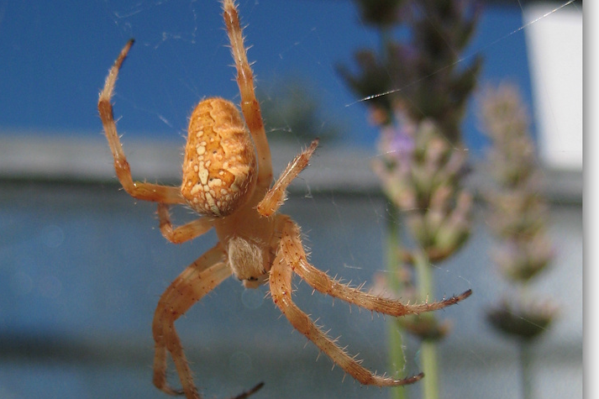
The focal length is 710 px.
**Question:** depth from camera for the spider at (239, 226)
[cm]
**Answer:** About 6.8 centimetres from the camera.

